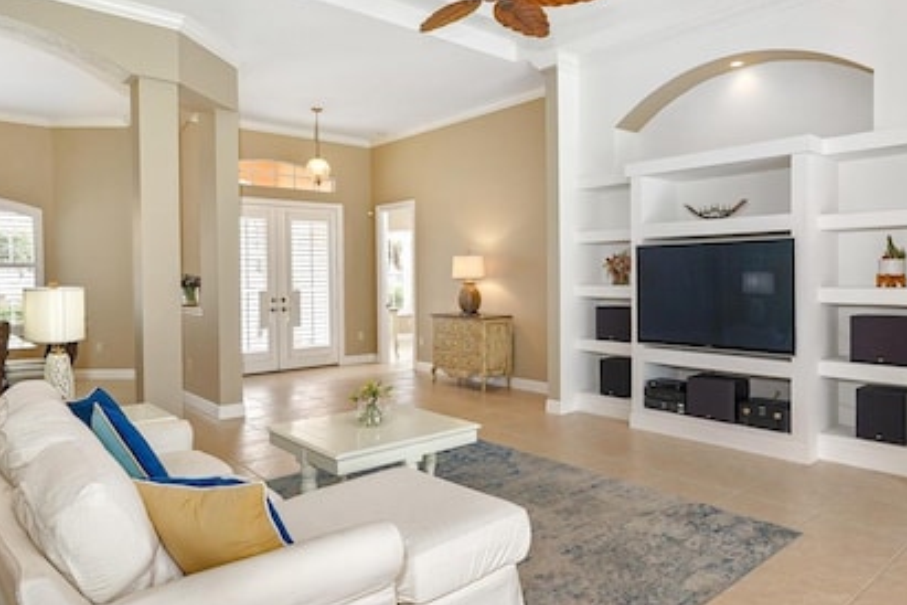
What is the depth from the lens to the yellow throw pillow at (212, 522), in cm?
177.0
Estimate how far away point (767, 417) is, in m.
4.834
